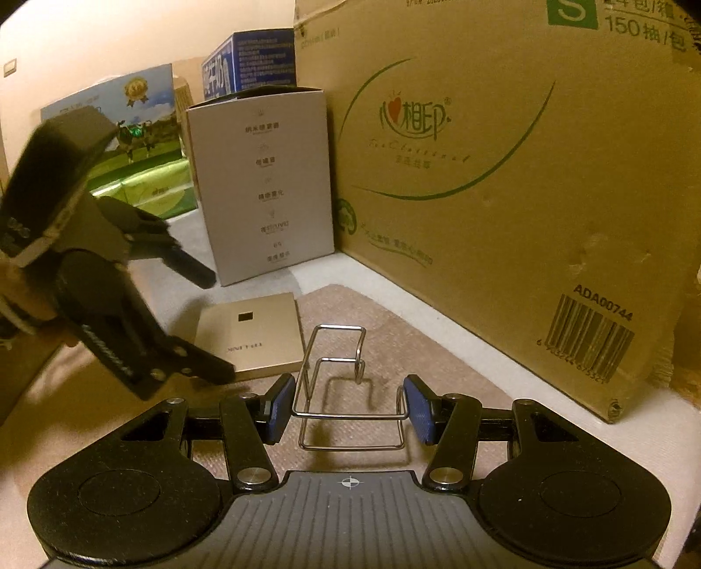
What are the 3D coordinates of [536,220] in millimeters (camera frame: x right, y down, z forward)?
(109, -48, 165)

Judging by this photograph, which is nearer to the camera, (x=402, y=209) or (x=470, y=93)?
(x=470, y=93)

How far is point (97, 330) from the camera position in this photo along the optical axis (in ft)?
0.41

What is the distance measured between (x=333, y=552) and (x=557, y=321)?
0.19 meters

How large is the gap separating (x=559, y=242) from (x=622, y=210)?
0.149 ft

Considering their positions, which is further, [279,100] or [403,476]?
[279,100]

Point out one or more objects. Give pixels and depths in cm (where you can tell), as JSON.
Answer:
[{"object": "bent silver wire stand", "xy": [338, 381]}, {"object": "big brown cardboard box", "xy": [504, 175], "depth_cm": 17.1}]

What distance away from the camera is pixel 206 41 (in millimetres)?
1209

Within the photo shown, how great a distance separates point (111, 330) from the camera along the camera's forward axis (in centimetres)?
13.0

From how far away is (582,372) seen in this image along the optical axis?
0.558 feet

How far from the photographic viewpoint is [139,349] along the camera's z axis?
141mm

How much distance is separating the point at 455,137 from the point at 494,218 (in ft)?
0.19

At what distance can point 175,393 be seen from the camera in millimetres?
206

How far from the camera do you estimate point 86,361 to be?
0.23 meters

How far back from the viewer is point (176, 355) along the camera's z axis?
161mm

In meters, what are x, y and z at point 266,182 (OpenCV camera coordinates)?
(-0.079, -0.113, 0.288)

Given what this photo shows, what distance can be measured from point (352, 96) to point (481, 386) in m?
0.26

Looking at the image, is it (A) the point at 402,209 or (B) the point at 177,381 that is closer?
(B) the point at 177,381
